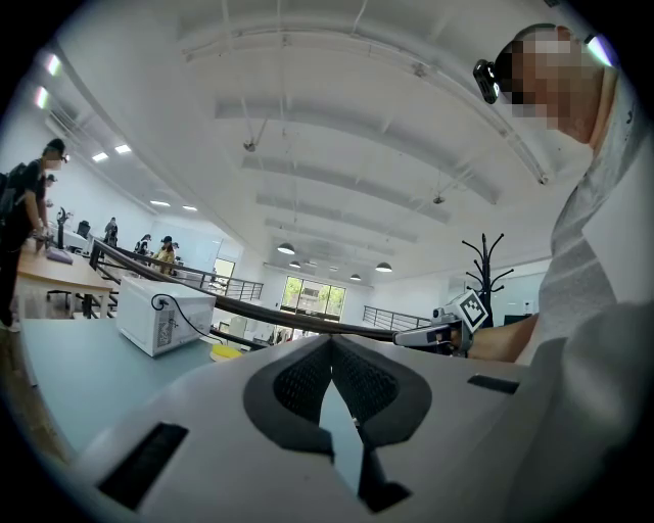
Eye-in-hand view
Question: Checking: how far is the spot at x=403, y=248 from my camera right now? Reply in plain English.
Answer: Looking through the camera, the spot at x=403, y=248 is about 18.2 ft away.

Question: I want to know how far the spot at x=354, y=188 is from the camera. Reply in plain English.
Answer: Relative to the camera, the spot at x=354, y=188 sits at a depth of 11.0 ft.

Question: Which is the far one, the spot at x=239, y=254 or the spot at x=366, y=165? Reply in plain English.
Answer: Between the spot at x=239, y=254 and the spot at x=366, y=165, the greater distance from the camera belongs to the spot at x=239, y=254.

Question: The spot at x=241, y=194 — depth? Reply in plain English.
Answer: From the lens, the spot at x=241, y=194 is about 12.2 ft away.

Question: What's the range from the camera to the spot at x=391, y=125? Reply in plain English.
Answer: The spot at x=391, y=125 is at a depth of 5.8 ft.

